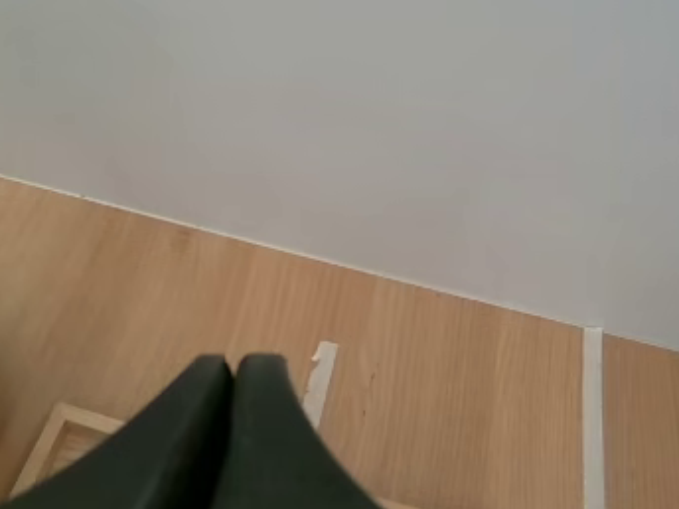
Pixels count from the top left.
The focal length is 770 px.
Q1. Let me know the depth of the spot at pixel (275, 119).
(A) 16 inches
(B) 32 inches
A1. A

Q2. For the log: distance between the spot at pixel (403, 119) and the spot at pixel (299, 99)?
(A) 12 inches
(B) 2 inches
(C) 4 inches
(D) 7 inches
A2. B

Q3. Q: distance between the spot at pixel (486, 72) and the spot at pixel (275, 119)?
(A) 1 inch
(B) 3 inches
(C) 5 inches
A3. C

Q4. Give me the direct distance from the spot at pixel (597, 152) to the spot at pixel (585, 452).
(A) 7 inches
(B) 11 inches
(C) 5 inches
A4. A

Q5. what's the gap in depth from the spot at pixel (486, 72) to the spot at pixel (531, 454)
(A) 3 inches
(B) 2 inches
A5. A

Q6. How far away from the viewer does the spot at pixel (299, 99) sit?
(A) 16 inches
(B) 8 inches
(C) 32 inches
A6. A

